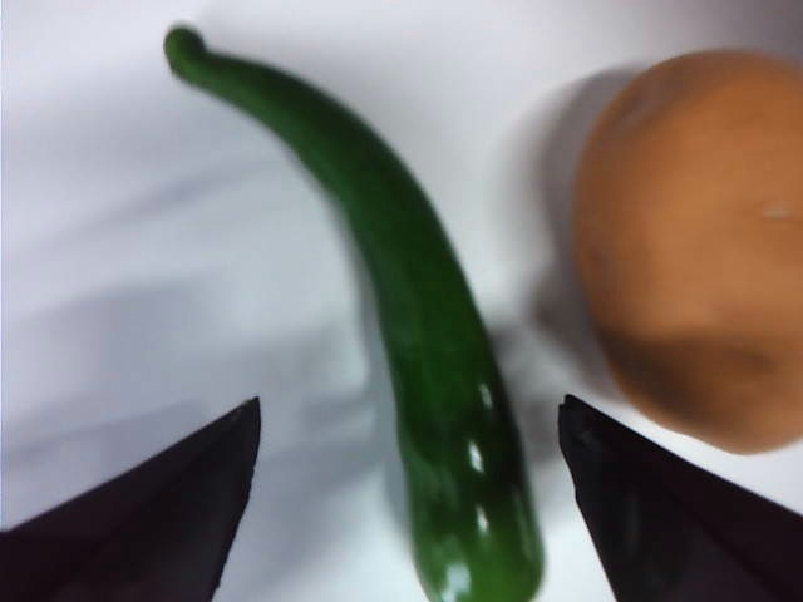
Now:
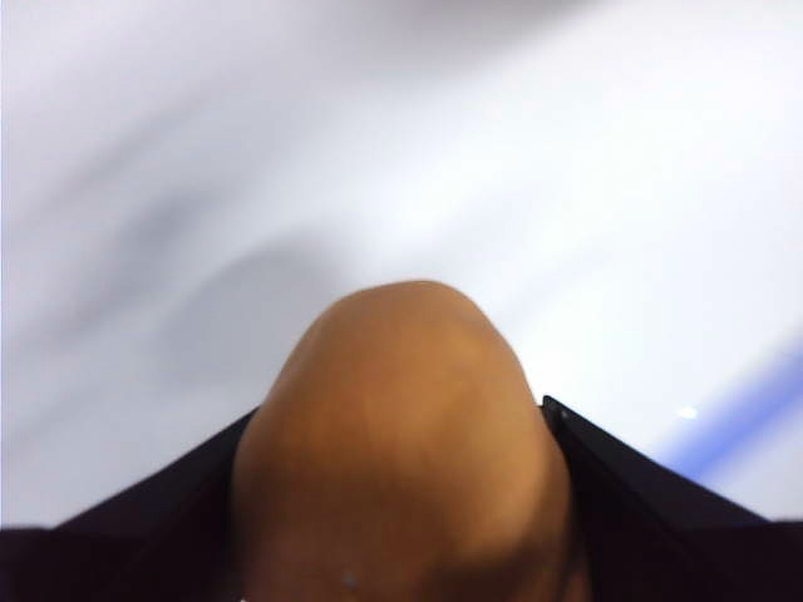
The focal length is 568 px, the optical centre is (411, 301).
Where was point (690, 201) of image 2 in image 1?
out of view
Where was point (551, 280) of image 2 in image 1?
out of view
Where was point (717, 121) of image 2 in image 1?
out of view
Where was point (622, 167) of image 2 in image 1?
out of view
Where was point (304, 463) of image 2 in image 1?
moved
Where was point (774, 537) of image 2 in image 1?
on the gripper
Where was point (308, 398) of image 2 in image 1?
moved
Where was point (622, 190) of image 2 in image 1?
out of view
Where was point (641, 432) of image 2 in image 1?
out of view
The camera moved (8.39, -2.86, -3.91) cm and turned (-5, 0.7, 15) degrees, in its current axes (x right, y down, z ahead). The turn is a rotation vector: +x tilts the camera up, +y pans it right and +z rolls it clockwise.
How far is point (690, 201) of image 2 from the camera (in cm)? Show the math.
Same point in image 1: out of view, so can't triangulate
Estimated depth ≈ 22.3 cm
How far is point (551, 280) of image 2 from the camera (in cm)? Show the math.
Same point in image 1: out of view, so can't triangulate
Estimated depth ≈ 21.9 cm
